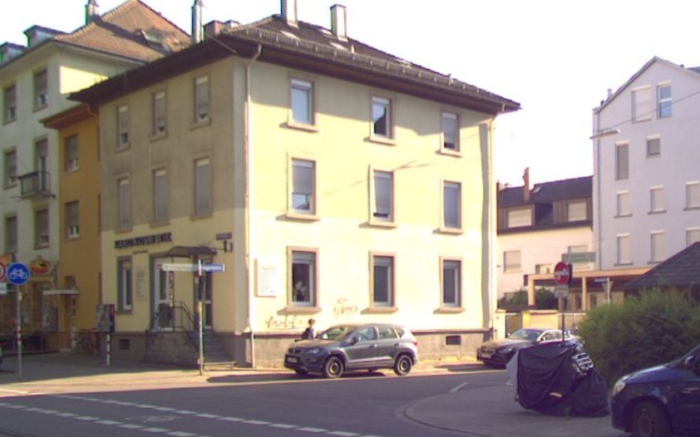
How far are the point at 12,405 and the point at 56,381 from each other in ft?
24.9

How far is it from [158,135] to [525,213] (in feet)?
103

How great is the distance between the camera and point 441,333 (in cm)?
3120

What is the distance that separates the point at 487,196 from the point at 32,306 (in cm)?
2177

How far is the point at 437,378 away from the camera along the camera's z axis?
2380cm

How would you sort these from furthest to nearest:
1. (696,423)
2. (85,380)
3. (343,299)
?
(343,299)
(85,380)
(696,423)

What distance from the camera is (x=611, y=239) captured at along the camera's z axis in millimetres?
49716

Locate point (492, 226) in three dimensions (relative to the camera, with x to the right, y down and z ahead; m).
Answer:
(5.80, 0.29, 33.33)

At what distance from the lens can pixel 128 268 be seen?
32186 mm

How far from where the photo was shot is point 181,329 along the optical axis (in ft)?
94.7

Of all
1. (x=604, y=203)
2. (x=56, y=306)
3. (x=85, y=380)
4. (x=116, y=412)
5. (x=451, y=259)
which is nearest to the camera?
(x=116, y=412)

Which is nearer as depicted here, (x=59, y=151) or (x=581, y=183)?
(x=59, y=151)

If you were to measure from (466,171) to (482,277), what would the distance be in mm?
4143

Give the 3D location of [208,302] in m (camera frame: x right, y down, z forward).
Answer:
(-4.56, 2.73, 28.12)

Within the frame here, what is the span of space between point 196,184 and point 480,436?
19.6m

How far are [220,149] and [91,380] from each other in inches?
316

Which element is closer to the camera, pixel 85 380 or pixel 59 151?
pixel 85 380

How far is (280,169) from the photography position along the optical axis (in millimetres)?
27974

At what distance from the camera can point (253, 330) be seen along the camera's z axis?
26.8 metres

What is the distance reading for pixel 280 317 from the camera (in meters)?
27.4

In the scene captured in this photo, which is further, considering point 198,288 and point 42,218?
point 42,218

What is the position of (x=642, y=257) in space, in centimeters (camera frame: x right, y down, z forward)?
(1754, 215, 4808)

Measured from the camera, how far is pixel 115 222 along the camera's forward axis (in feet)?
107
